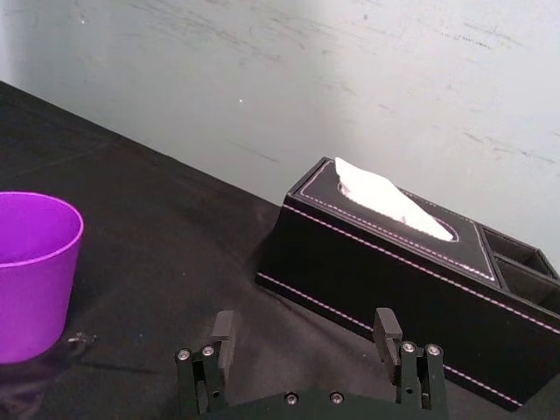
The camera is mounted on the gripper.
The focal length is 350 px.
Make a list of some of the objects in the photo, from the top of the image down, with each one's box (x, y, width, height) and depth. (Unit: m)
- black leather tissue box: [256, 158, 304, 252], 0.247 m
- white tissue: [335, 158, 118, 84], 0.297 m
- purple cup: [0, 192, 84, 172], 0.209 m

